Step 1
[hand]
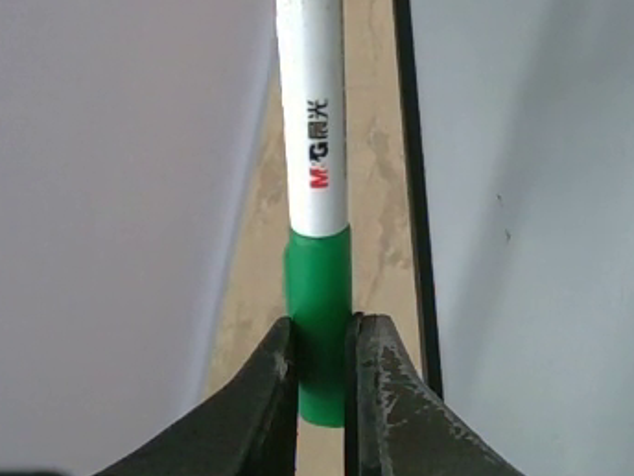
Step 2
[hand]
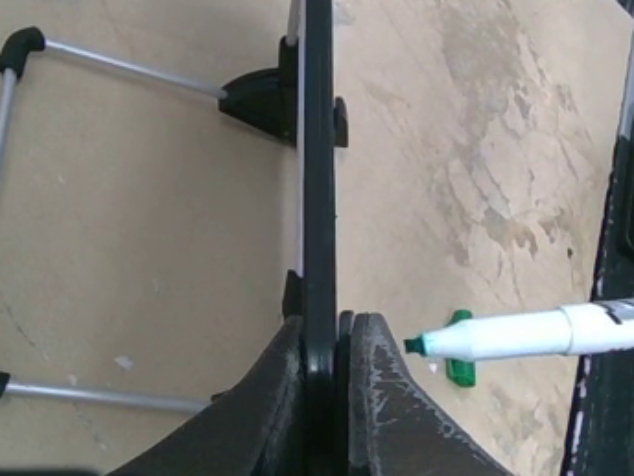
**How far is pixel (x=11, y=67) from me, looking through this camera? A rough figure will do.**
About 14 in.

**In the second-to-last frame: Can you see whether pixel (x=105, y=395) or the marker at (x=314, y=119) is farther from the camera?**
Pixel (x=105, y=395).

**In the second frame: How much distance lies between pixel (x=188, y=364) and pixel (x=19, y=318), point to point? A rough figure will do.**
About 3 in.

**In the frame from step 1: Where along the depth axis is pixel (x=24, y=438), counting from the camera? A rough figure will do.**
About 26 in.

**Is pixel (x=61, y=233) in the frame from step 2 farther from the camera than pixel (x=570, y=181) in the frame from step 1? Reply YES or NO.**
YES.

